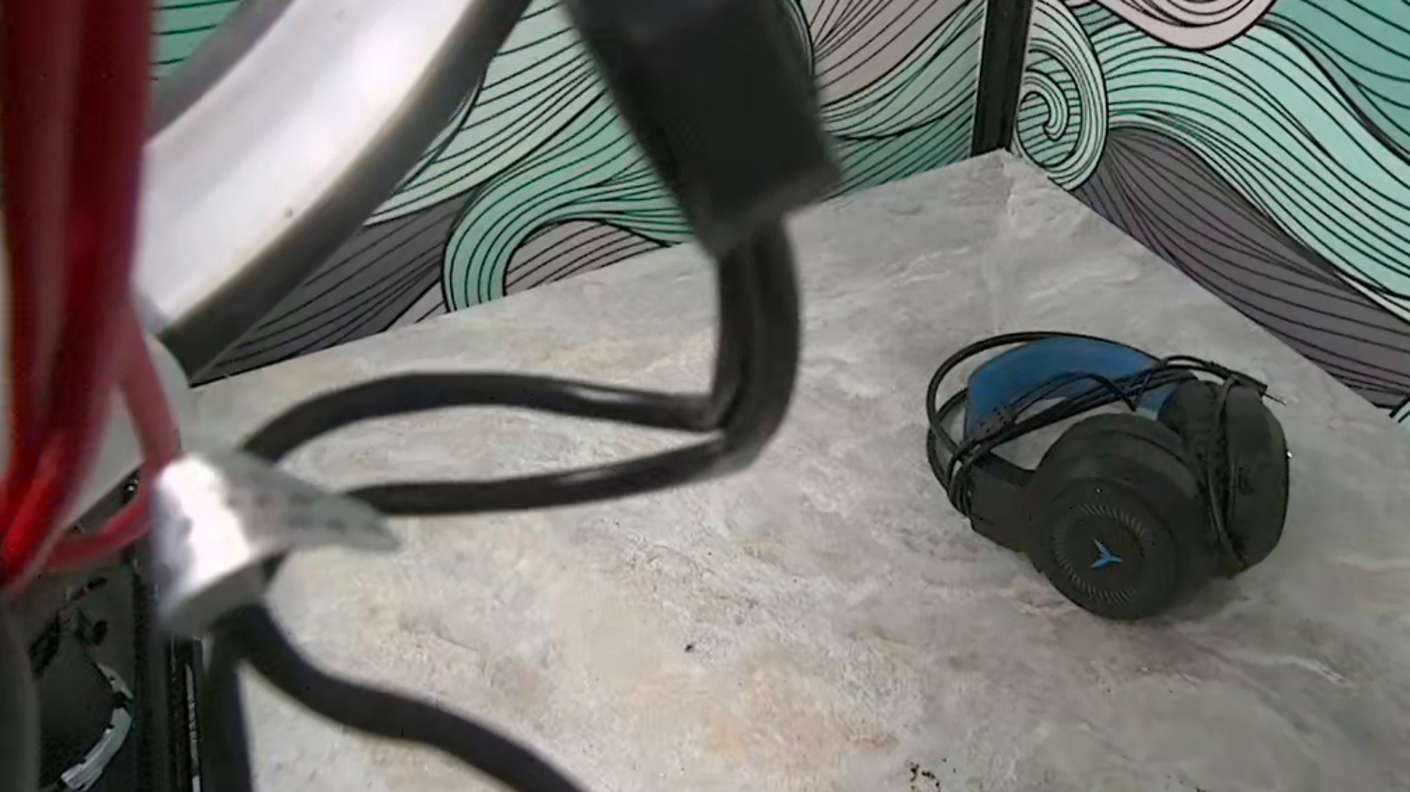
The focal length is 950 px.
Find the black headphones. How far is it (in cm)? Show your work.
Position in the image: (1148, 506)
Opposite edges: (928, 440), (1284, 514)
Size in pixels = √((1284 − 928)² + (514 − 440)²) = 364 px
Actual size ≈ 19.1 cm
Distance = focal length × actual size / size in pixels = 950 × 19.1 / 364 = 49.8 cm
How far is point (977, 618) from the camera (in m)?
0.519
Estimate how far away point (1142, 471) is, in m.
0.464
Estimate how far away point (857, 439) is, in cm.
62.1
